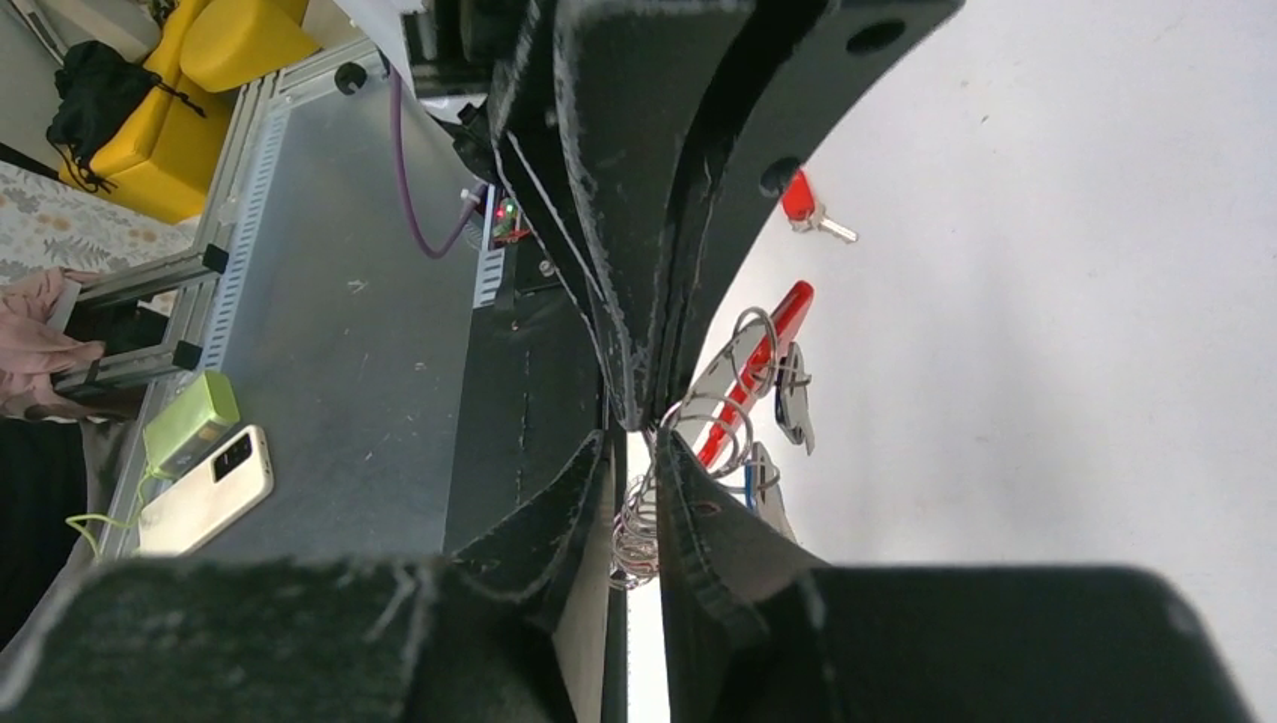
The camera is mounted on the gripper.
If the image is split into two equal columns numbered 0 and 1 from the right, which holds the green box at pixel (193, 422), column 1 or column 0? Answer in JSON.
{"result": "column 1"}

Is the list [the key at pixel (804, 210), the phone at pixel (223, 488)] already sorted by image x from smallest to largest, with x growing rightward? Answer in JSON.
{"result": "no"}

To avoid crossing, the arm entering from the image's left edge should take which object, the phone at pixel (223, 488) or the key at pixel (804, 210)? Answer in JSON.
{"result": "the phone"}

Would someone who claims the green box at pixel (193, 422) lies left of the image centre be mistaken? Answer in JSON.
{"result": "no"}

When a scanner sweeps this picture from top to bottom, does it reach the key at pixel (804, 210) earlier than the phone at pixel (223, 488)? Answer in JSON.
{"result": "yes"}

